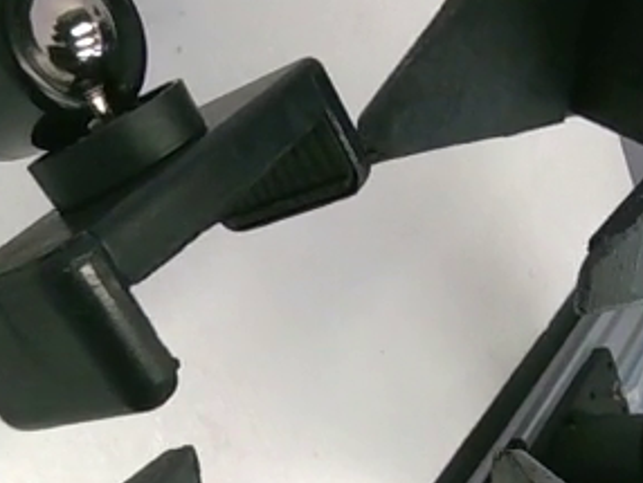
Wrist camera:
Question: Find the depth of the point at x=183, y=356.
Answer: About 36.0 centimeters.

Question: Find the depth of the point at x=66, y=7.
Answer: About 13.7 centimeters.

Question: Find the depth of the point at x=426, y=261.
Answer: About 50.1 centimeters.

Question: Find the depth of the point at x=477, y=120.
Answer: About 25.7 centimeters.

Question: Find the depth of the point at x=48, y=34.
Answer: About 13.5 centimeters.

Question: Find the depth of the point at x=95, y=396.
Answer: About 12.0 centimeters.

